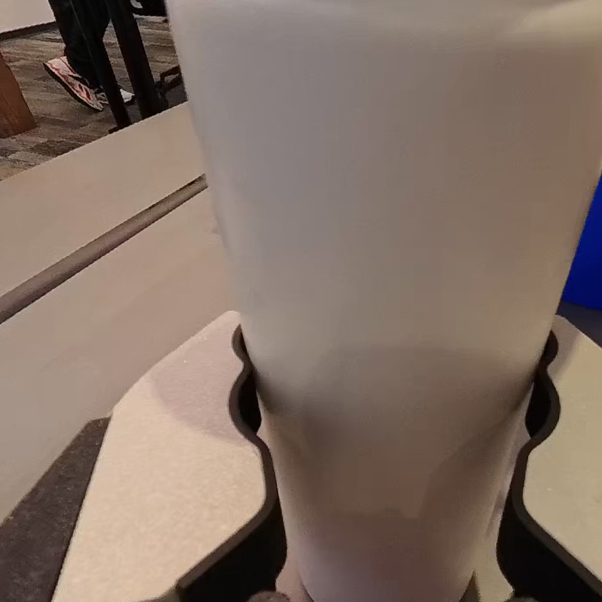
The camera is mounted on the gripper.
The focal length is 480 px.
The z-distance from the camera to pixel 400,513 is 104 millimetres.
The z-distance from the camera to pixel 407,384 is 82 millimetres.
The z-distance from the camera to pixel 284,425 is 105 millimetres.
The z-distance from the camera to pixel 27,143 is 2818 millimetres.
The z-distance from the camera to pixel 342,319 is 78 millimetres.
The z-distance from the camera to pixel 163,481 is 80 millimetres.
